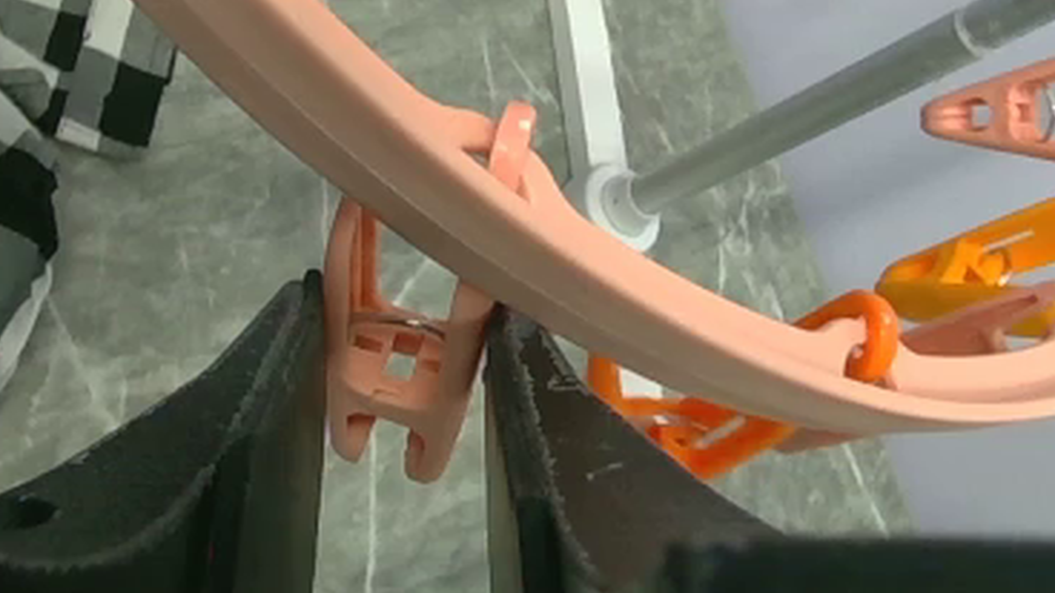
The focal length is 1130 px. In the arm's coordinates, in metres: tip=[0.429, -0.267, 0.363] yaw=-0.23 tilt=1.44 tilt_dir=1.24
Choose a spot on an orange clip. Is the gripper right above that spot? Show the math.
Orange clip: at (1050, 230)
Spot straight below the gripper: (413, 315)
Gap right in the image ≈ 0.119 m
Gap up in the image ≈ 0.036 m
Image right, in the arm's axes = (cos(yaw), sin(yaw)) = (cos(-0.23), sin(-0.23)) = (0.974, -0.228)
Image up, in the arm's axes = (-sin(yaw), cos(yaw)) = (0.228, 0.974)
Move = gap right × image right + gap up × image up = 0.119 × (0.974, -0.228) + 0.036 × (0.228, 0.974) = (0.124, 0.008) m
Target = tip + move = (0.429, -0.267) + (0.124, 0.008) = (0.553, -0.259) m
Distance to move = √(0.124² + 0.008²) = 0.124 m
Lined up (within 0.02 m)? 0.124 ≥ 0.02, so no
